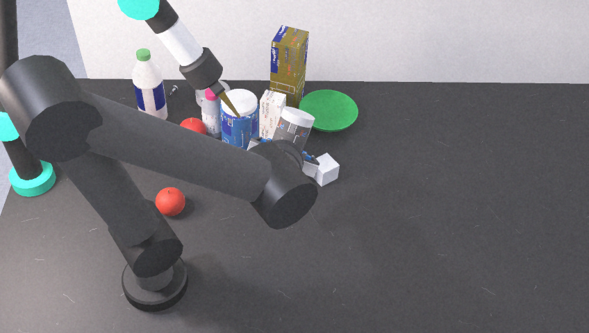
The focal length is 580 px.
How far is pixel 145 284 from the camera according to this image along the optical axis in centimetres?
102.5

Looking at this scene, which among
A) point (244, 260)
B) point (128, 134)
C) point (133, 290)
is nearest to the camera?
point (128, 134)

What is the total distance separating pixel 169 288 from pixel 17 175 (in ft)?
1.425

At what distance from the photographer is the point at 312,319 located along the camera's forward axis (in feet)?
3.471

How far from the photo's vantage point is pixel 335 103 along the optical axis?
4.726ft

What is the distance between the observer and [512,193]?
128.9 centimetres

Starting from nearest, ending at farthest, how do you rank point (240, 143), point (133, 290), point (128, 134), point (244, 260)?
point (128, 134)
point (133, 290)
point (244, 260)
point (240, 143)

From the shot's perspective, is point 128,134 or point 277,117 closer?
point 128,134

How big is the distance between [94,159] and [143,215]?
16.6 cm

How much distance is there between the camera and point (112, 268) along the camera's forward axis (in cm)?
110.6

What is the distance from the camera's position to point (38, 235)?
1.147 metres

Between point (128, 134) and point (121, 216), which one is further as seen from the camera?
point (121, 216)

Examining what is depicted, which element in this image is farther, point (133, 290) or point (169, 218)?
point (169, 218)

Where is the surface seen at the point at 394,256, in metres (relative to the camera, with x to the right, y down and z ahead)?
(0.200, 0.180, 1.160)

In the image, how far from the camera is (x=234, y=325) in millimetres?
1042

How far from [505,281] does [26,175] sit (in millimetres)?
987

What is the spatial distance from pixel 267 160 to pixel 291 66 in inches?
20.52

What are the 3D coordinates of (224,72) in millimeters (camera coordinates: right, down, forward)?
(-226, -301, 1850)

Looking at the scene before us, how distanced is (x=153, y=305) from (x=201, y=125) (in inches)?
17.40

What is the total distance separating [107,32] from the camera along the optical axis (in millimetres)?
1716

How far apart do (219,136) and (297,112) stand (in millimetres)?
371

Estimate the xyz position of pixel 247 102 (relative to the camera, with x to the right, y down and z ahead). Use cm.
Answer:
(-10.1, -13.8, 124.6)

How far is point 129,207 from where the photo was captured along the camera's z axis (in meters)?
0.850
